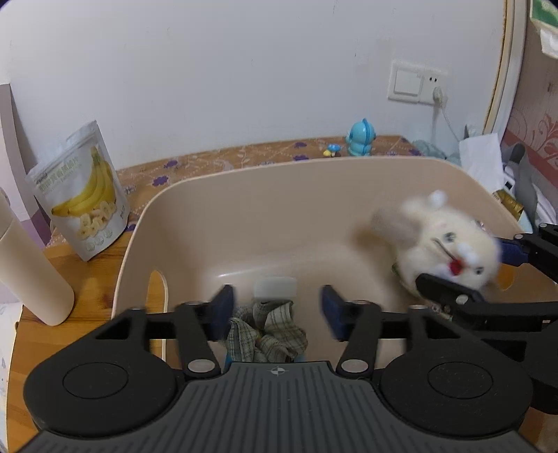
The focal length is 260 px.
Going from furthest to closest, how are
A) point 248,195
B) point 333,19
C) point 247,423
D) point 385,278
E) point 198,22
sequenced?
point 333,19
point 198,22
point 385,278
point 248,195
point 247,423

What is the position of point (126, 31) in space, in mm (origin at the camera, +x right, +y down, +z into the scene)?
(-250, -323, 279)

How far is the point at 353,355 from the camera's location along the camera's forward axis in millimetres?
66

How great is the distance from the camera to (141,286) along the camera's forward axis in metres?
0.15

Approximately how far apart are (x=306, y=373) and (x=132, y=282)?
124 millimetres

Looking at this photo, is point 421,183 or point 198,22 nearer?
point 421,183

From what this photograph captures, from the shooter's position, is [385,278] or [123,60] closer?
[385,278]

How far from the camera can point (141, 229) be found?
0.16 meters

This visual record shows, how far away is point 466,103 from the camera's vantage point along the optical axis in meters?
0.49

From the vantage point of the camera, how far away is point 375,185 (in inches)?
9.18

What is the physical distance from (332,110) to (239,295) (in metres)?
0.40

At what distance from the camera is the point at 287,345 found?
172 mm

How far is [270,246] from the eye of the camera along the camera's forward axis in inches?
10.30

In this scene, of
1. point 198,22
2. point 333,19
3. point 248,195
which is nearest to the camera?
point 248,195

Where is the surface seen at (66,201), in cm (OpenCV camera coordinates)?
(-25.8, -3.2, 23.8)

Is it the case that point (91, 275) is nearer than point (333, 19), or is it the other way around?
point (91, 275)

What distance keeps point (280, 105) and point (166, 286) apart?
38.8cm

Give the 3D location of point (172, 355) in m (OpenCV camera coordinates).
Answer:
(-0.073, 0.087, 0.153)

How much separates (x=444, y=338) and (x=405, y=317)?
0.02 m

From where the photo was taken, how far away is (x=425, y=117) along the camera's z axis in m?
0.51

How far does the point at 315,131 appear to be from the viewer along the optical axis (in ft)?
1.63

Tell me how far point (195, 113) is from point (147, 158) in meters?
0.13

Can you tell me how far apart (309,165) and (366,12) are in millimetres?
388
